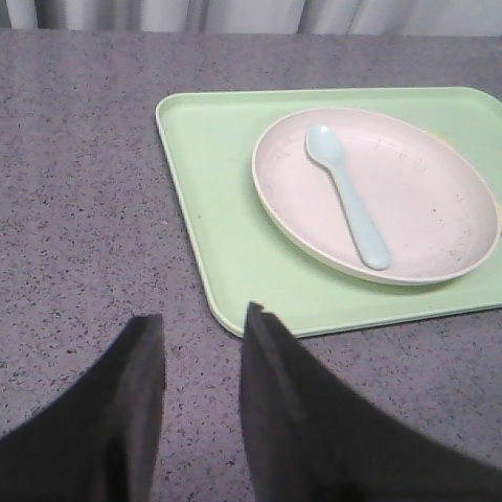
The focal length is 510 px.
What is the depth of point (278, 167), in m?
0.443
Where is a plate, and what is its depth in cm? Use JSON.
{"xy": [428, 201], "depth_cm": 44.0}
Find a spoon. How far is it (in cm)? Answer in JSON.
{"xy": [323, 145], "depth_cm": 46.0}
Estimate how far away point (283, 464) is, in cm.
7.9
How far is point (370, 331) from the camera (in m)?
0.351
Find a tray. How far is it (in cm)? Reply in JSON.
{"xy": [249, 261], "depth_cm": 37.6}
